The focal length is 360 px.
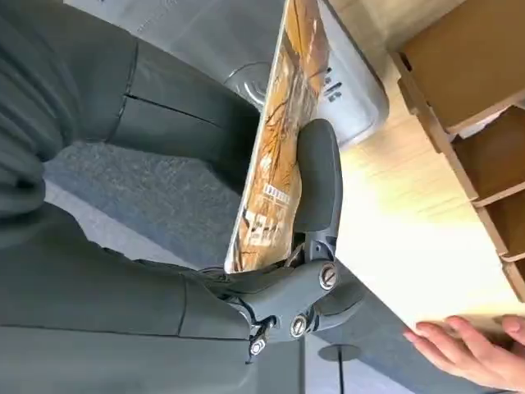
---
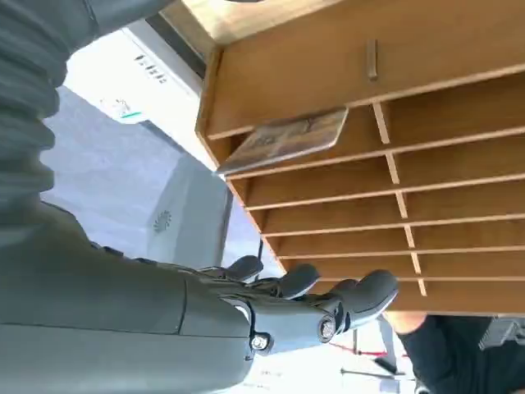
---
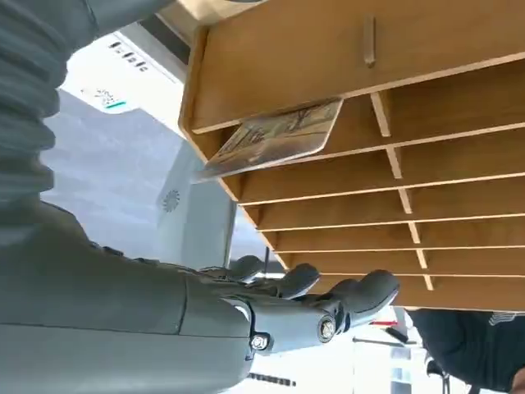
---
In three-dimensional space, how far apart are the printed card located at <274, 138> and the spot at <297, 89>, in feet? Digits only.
0.1

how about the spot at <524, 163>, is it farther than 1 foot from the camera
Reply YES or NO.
NO

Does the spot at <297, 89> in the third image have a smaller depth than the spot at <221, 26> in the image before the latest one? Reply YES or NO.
YES

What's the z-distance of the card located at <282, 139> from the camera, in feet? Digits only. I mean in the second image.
0.5

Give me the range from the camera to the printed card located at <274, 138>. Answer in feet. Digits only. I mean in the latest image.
0.5

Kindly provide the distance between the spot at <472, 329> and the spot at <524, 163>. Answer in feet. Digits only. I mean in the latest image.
2.8

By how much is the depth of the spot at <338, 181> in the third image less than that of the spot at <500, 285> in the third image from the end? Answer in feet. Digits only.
0.4

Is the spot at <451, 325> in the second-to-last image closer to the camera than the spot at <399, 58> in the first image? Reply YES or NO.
NO

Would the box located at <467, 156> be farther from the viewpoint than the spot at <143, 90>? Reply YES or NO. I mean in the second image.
NO

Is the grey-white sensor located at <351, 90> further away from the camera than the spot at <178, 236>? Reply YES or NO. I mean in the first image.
NO

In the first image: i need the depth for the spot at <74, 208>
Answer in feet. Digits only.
4.7

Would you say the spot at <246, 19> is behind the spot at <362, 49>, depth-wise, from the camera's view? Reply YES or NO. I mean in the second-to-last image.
YES

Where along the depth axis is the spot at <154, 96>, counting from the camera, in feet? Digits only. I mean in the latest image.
0.8

